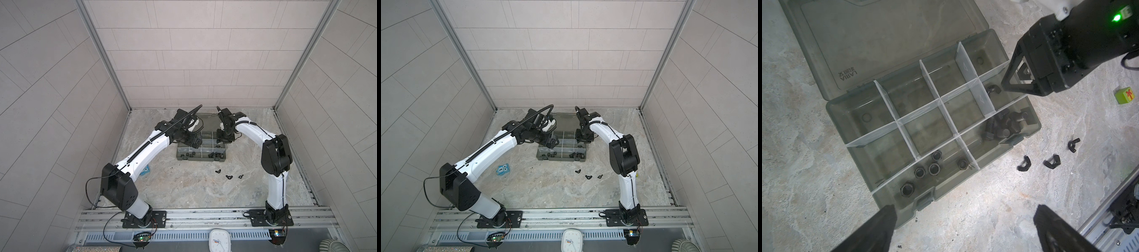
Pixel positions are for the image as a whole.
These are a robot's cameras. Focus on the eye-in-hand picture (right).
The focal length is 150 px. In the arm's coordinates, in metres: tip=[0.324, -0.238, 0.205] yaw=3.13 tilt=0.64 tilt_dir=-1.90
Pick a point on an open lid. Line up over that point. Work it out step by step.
Open lid: pixel (888, 35)
Spot straight below the gripper: (944, 167)
Offset right in the image: about -0.108 m
Offset up in the image: about 0.230 m
Image right, in the arm's axes = (cos(yaw), sin(yaw)) = (cos(3.13), sin(3.13)) = (-1.000, 0.012)
Image up, in the arm's axes = (-sin(yaw), cos(yaw)) = (-0.012, -1.000)
Move = offset right * image right + offset up * image up = -0.108 * (-1.000, 0.012) + 0.230 * (-0.012, -1.000) = (0.105, -0.231) m
Goal = tip + move = (0.324, -0.238) + (0.105, -0.231) = (0.429, -0.469) m
Distance to move = sqrt(0.105^2 + (-0.231)^2) = 0.254 m
Lined up already (within 0.02 m)? 0.254 >= 0.02, so no
